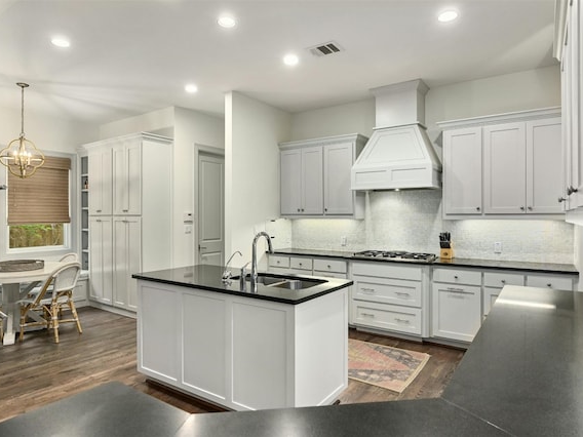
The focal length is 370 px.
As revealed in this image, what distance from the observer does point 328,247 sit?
215 inches

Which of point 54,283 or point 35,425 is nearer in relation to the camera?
point 35,425

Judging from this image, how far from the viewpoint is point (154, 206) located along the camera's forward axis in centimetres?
530

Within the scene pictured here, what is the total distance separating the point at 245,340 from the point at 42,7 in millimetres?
2956

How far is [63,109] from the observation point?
5.43m

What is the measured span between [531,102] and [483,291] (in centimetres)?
215

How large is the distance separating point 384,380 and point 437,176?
240cm

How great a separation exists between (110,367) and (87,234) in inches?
137

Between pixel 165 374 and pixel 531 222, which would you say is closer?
pixel 165 374

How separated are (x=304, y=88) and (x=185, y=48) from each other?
5.41ft

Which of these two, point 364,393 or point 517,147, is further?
point 517,147

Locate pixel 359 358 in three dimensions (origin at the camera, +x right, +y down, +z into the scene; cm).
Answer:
(69, 141, 369)

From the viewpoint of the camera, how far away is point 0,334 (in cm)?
437

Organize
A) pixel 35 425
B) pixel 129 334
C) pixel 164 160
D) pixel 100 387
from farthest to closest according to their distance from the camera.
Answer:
pixel 164 160
pixel 129 334
pixel 100 387
pixel 35 425

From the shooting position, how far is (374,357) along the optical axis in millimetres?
3725

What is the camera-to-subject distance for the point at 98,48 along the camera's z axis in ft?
11.5

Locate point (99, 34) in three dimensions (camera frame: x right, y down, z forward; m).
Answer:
(-1.70, -1.62, 3.22)

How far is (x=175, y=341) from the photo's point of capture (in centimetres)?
293

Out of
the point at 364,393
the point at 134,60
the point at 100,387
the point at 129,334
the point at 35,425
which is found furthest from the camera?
the point at 129,334

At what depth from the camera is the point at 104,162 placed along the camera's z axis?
5.66 metres

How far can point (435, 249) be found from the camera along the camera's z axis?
15.1 feet

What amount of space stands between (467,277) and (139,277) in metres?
3.24

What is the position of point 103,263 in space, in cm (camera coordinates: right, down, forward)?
(-294, 70, 570)
